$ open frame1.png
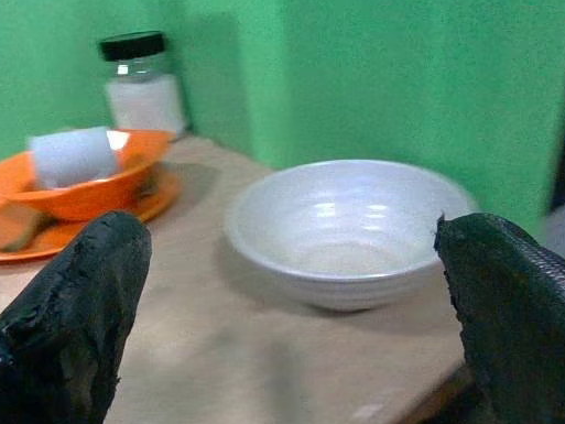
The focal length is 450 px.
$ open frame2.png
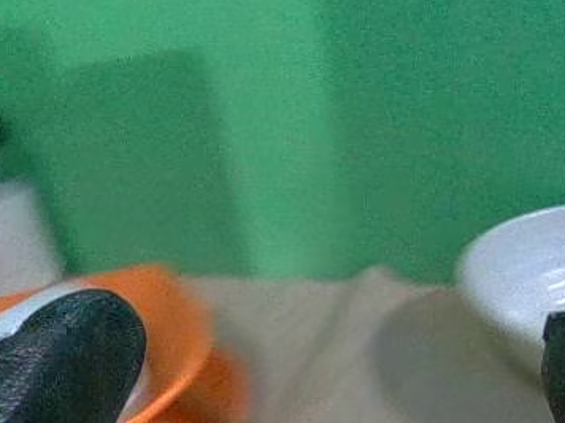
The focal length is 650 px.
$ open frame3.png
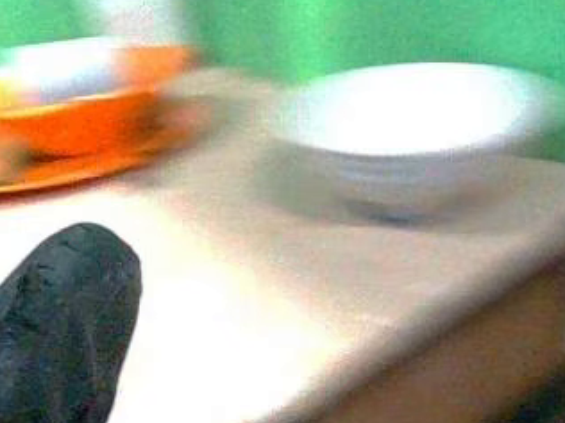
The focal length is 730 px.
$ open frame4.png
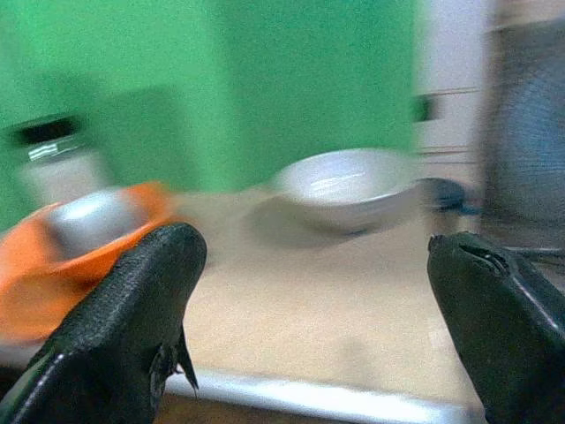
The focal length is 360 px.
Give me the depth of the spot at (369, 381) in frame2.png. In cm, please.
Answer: Approximately 37.4 centimetres.
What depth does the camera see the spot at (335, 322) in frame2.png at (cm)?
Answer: Approximately 43.8 centimetres.
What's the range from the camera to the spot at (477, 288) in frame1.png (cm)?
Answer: Approximately 8.5 centimetres.
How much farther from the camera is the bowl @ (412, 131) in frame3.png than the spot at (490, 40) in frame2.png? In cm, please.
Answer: 10.2 centimetres.
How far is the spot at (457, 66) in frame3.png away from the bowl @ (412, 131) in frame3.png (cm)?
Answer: Approximately 5.4 centimetres.
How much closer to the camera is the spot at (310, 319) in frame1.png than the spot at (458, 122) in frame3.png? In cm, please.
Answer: 18.0 centimetres.
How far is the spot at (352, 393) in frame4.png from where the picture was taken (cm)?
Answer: Approximately 24.3 centimetres.
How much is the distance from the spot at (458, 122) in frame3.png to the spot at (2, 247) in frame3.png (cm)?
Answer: Approximately 30.3 centimetres.
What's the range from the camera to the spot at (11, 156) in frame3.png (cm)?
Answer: Approximately 59.5 centimetres.
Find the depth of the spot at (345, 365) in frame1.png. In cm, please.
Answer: Approximately 26.2 centimetres.
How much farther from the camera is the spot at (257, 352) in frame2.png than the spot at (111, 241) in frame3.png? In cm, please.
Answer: 32.6 centimetres.
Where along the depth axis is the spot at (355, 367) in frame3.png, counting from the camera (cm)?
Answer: Approximately 33.3 centimetres.
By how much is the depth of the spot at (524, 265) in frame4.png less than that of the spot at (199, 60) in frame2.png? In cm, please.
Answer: 39.2 centimetres.
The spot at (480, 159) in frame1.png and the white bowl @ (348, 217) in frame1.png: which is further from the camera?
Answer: The white bowl @ (348, 217) in frame1.png.
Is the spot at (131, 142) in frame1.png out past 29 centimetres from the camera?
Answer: Yes.
